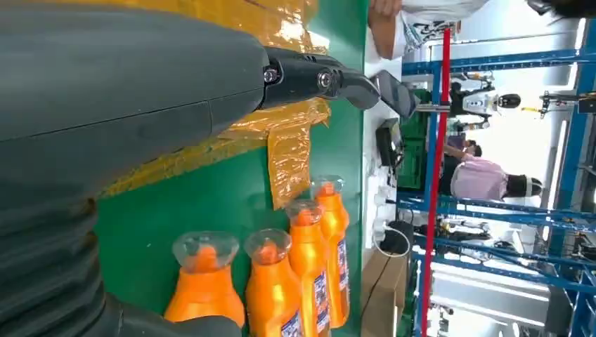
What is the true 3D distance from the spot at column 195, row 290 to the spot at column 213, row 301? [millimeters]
21 mm.

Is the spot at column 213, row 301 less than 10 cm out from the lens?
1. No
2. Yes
1

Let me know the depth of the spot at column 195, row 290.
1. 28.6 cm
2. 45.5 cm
1

